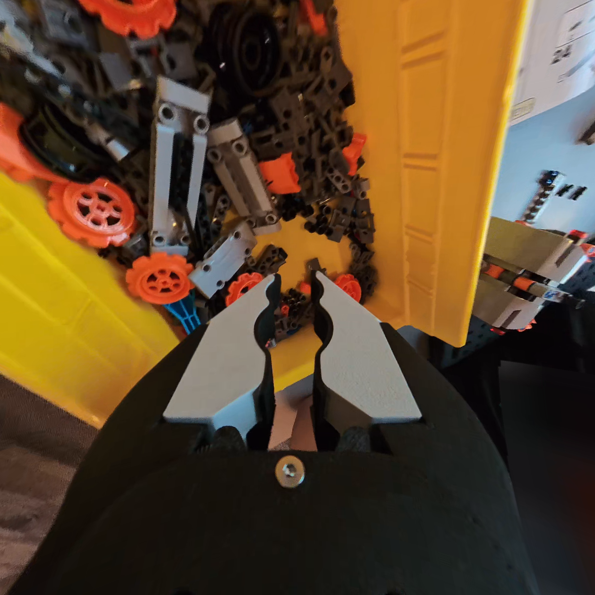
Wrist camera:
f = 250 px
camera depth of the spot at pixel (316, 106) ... 14.9 cm
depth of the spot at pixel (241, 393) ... 6.9 cm
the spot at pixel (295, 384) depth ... 31.3 cm
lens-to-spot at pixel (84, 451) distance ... 117.1 cm
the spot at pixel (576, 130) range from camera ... 25.4 cm
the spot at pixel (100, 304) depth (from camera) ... 13.5 cm
